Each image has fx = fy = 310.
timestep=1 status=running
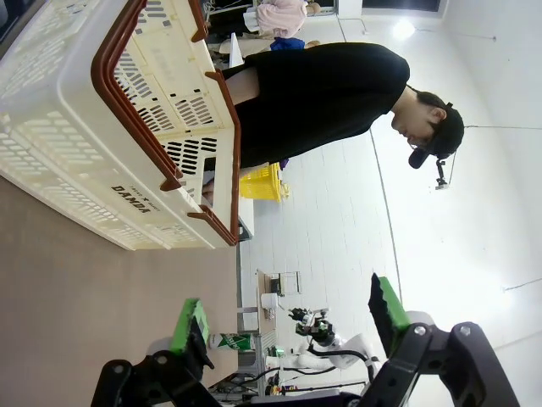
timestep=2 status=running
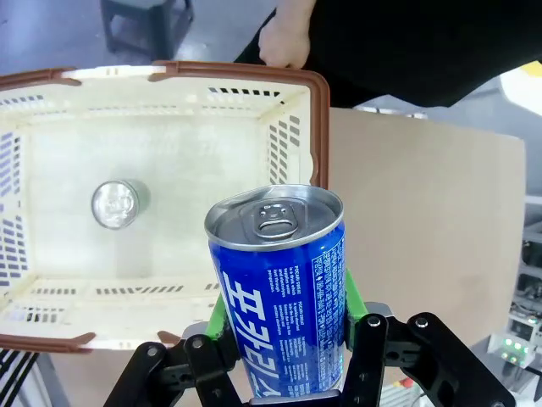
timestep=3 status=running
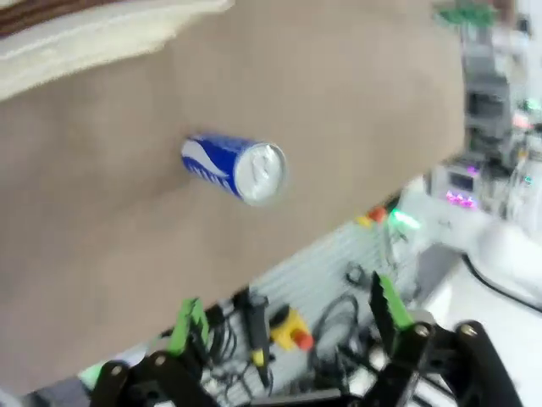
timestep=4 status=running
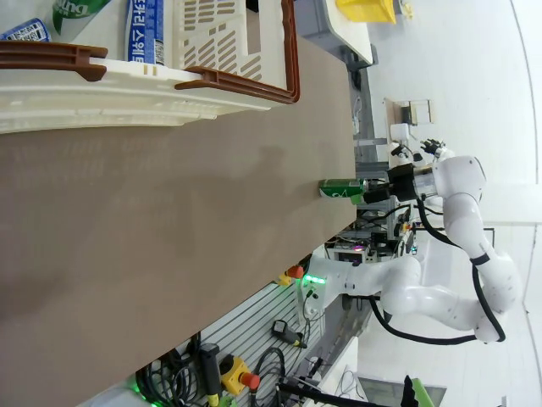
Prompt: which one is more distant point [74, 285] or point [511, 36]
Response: I think point [511, 36].

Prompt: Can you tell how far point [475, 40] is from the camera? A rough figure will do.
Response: Estimated at 1.9 meters.

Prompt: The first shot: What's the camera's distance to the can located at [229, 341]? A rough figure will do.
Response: It's 0.9 meters away.

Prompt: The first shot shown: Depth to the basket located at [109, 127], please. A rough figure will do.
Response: Roughly 0.2 meters from the viewpoint.

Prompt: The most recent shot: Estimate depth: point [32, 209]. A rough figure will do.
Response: I'd say 0.2 meters.

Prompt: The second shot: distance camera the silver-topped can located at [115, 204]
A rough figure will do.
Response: I'd estimate 0.3 meters.

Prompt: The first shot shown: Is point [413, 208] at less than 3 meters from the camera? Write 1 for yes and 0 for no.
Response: 0

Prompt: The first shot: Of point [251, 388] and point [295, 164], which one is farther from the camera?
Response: Looks like point [295, 164].

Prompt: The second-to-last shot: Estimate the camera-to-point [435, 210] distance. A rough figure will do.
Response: Its depth is about 0.8 meters.

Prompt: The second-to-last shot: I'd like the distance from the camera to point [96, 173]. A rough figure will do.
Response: It's 0.3 meters away.

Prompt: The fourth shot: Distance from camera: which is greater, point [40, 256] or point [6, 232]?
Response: It's point [40, 256].

